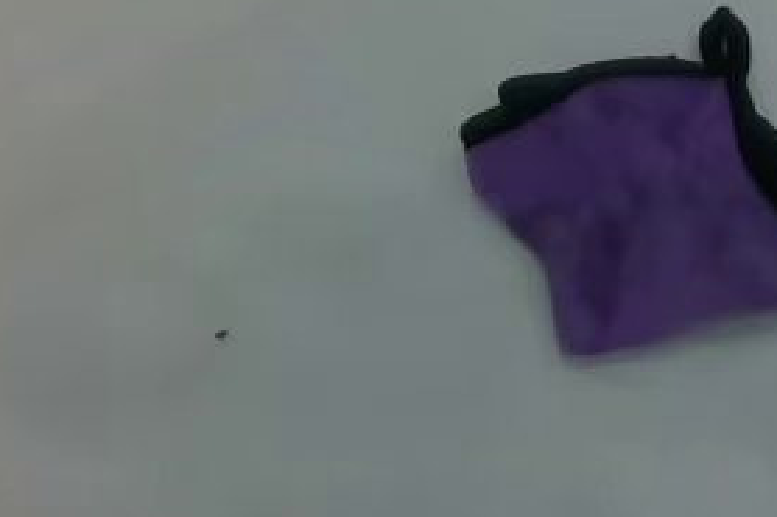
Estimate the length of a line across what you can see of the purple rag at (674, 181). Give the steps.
True span ≈ 9.7 cm
Endpoints: (534, 251), (774, 133)
Span in pixels = √((774 − 534)² + (251 − 133)²) = 267 px
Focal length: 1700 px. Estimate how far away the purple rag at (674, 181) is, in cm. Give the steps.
Distance from the camera = focal length × true span / span in pixels = 1700 × 9.7 / 267 = 61.8 cm
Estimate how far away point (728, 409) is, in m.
0.557
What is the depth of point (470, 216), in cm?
61.0
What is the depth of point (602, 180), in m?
0.605
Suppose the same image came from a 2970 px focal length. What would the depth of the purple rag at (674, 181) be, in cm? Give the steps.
Distance from the camera = focal length × true span / span in pixels = 2970 × 9.7 / 267 = 107.9 cm
